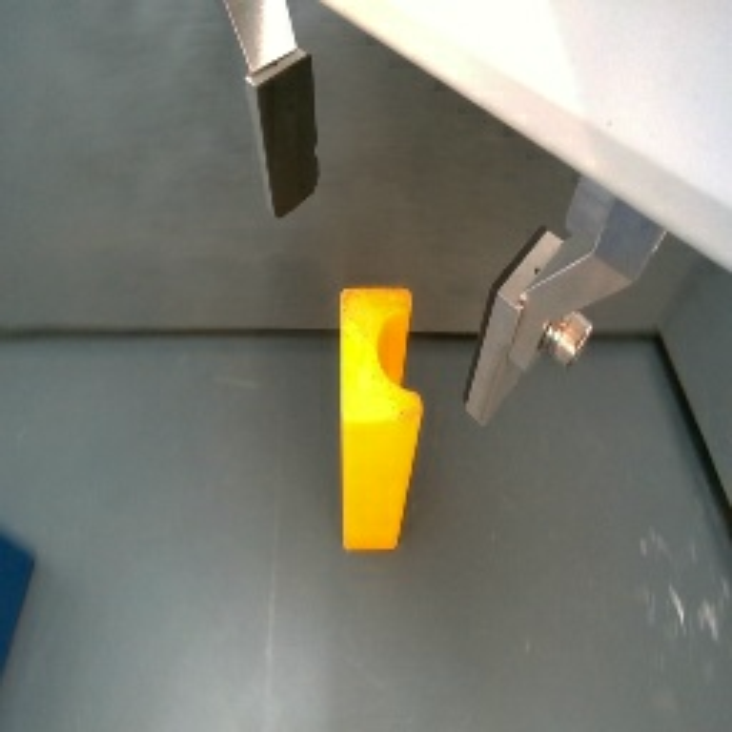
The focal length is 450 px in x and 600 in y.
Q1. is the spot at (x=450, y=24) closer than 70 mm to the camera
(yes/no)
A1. No.

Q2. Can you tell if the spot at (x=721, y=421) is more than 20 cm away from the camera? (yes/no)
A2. Yes.

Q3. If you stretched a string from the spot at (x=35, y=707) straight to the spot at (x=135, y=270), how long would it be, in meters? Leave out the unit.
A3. 0.183

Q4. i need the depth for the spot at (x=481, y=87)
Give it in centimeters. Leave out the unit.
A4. 8.7

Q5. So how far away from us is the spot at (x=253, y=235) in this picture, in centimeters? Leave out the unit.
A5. 28.3

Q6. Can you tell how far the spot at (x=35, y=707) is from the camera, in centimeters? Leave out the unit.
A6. 20.2

